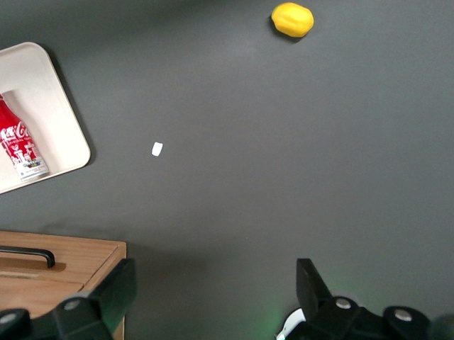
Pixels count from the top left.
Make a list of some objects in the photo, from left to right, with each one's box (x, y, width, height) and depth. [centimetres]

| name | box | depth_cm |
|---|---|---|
| red Coca-Cola bottle | [0, 94, 49, 87] | 55.8 |
| white plastic object | [0, 42, 90, 151] | 56.9 |
| wooden box | [0, 231, 126, 87] | 46.9 |
| small white rectangle | [152, 142, 11, 15] | 60.3 |
| yellow lemon | [271, 2, 43, 36] | 51.9 |

